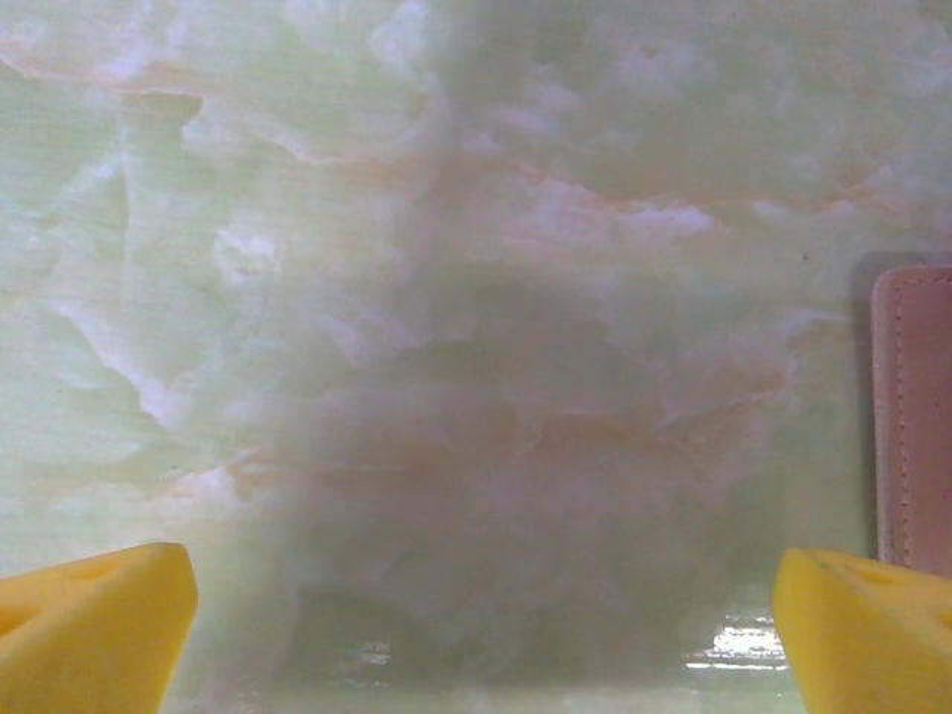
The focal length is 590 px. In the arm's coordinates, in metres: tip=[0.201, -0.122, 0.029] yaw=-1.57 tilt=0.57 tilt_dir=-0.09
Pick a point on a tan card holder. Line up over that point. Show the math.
Tan card holder: at (911, 296)
Where the gripper would land: (477, 515)
Offset right in the image ~ 0.086 m
Offset up in the image ~ 0.044 m
Image right, in the arm's axes = (cos(yaw), sin(yaw)) = (cos(-1.57), sin(-1.57)) = (0.001, -1.000)
Image up, in the arm's axes = (-sin(yaw), cos(yaw)) = (1.000, 0.001)
Move = offset right * image right + offset up * image up = 0.086 * (0.001, -1.000) + 0.044 * (1.000, 0.001) = (0.044, -0.086) m
Goal = tip + move = (0.201, -0.122) + (0.044, -0.086) = (0.245, -0.208) m
Distance to move = sqrt(0.044**2 + (-0.086)**2) = 0.097 m
Lined up to begin with (within 0.02 m)? 0.097 >= 0.02, so no
